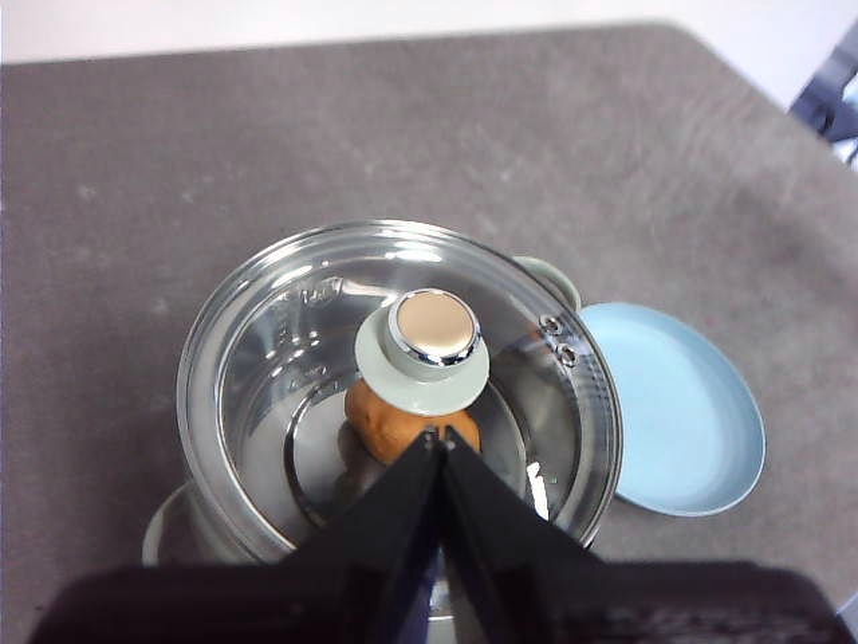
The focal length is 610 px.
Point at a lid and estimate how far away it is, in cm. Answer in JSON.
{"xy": [275, 456], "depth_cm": 40.9}
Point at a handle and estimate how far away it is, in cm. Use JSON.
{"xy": [553, 278], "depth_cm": 44.1}
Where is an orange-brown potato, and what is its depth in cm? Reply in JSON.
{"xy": [385, 428], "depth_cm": 35.9}
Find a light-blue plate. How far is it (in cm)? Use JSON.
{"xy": [692, 421], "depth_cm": 53.7}
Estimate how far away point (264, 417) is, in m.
0.406
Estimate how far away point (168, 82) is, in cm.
65.8
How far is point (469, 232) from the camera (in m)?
0.624
